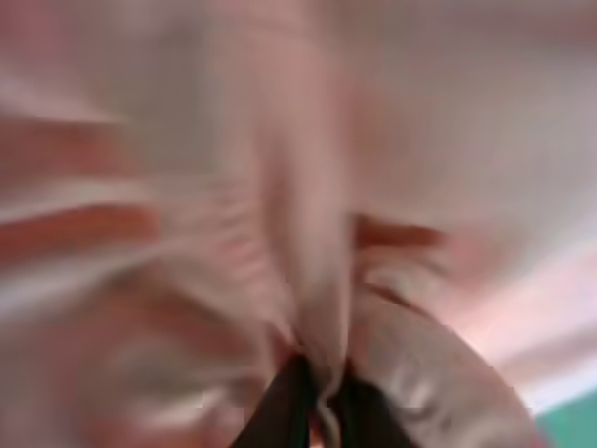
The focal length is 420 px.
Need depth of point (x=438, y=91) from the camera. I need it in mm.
85
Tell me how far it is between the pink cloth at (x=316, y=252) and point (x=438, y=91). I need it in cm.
4.4
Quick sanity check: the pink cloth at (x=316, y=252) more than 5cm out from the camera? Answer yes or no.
yes
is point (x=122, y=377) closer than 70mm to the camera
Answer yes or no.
no
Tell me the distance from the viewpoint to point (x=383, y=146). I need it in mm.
89
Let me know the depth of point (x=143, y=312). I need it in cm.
10.2
